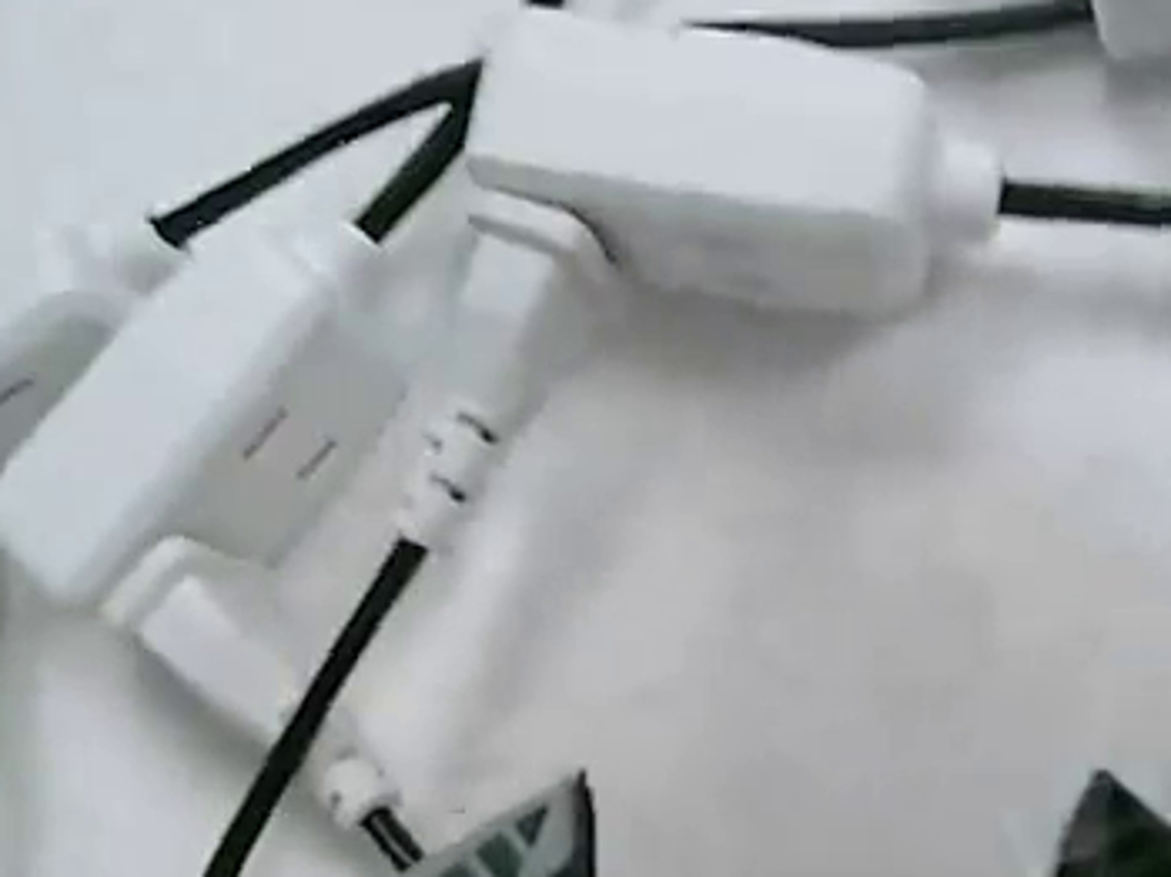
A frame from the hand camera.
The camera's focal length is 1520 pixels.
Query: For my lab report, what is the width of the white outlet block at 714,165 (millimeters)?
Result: 26 millimeters.
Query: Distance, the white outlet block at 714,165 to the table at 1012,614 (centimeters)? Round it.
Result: 5 centimeters.
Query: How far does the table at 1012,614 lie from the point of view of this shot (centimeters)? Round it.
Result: 15 centimeters.
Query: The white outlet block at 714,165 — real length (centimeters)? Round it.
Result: 5 centimeters.
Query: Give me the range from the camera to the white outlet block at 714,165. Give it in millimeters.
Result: 143 millimeters.
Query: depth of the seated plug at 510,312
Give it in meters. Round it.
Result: 0.15 meters.
